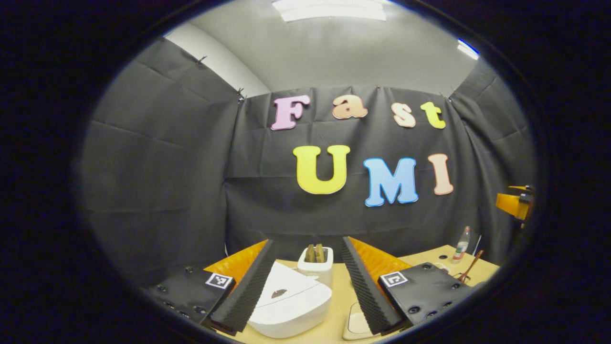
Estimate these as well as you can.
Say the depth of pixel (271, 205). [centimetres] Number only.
90.1
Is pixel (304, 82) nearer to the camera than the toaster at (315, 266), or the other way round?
toaster at (315, 266)
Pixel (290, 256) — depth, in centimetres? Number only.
82.6
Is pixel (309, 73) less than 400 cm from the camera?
yes
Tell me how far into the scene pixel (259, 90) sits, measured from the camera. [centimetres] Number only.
239.4
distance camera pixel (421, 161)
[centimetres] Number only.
79.0
